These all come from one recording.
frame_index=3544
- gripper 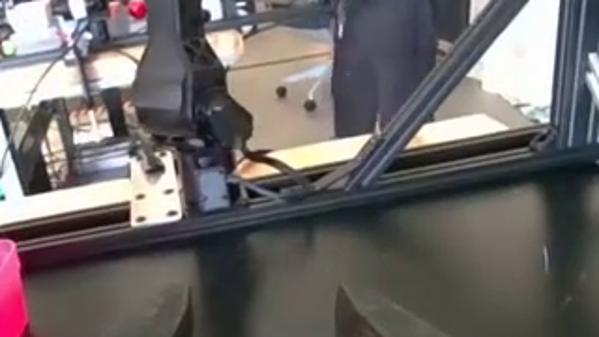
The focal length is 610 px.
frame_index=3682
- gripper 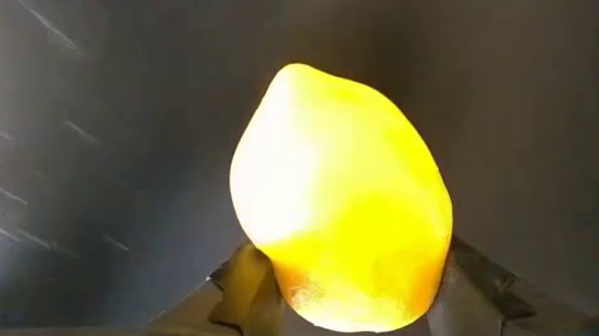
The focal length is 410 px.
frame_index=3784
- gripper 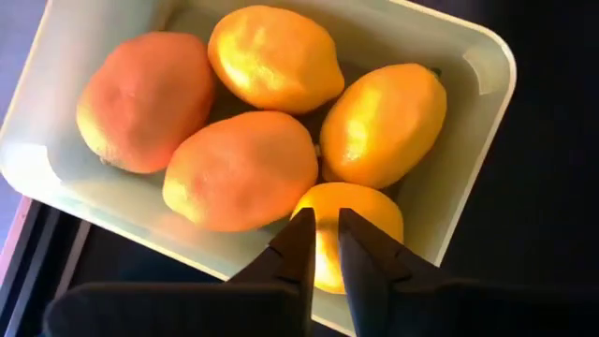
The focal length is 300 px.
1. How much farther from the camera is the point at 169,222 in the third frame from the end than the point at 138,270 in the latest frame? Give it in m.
0.376 meters
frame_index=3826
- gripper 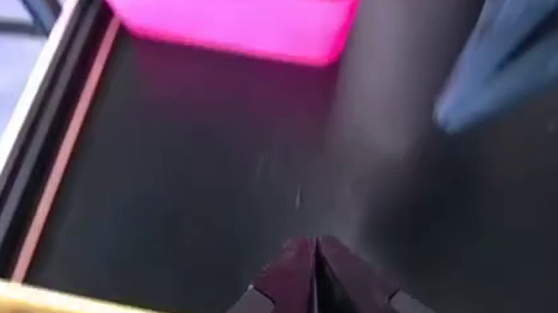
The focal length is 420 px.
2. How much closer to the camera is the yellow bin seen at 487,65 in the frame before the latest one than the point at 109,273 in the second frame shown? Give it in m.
0.024 meters
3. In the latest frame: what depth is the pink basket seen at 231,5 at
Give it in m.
0.271 meters
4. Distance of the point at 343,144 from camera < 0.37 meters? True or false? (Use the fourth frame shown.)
true
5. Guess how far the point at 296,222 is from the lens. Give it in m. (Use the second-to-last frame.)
0.091 meters
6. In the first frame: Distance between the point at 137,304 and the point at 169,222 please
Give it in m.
0.108 meters
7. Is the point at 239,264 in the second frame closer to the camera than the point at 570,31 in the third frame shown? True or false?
true
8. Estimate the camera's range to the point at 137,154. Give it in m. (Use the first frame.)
0.704 meters
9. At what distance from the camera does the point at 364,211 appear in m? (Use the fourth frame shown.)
0.250 meters
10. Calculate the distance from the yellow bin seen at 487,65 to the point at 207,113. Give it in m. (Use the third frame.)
0.122 meters
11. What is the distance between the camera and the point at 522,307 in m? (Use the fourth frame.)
0.221 meters
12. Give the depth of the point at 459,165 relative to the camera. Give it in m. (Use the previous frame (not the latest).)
0.123 meters
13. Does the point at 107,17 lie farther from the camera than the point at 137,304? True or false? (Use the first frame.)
true
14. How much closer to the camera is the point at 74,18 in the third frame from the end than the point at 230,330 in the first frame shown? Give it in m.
0.315 meters
